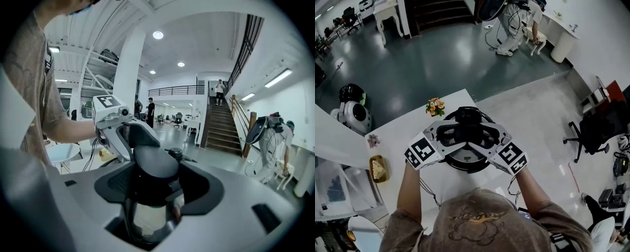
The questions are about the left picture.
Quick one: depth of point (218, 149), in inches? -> 71.7
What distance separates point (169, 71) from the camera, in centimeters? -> 597.9
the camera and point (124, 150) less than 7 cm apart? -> no
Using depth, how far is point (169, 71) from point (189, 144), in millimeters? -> 6768
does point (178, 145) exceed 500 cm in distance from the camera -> no
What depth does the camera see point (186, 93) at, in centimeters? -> 580.5
